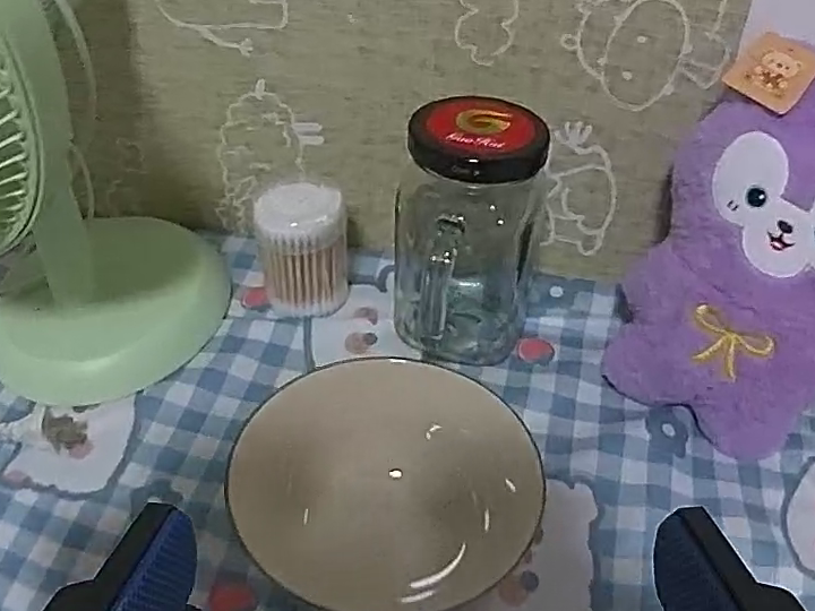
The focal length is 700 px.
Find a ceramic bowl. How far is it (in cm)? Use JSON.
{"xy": [382, 485], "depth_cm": 31.2}
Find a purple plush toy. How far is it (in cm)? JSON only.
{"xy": [790, 231], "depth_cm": 30.7}
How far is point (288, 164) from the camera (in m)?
0.452
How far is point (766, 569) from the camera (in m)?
0.305
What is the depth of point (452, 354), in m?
0.404
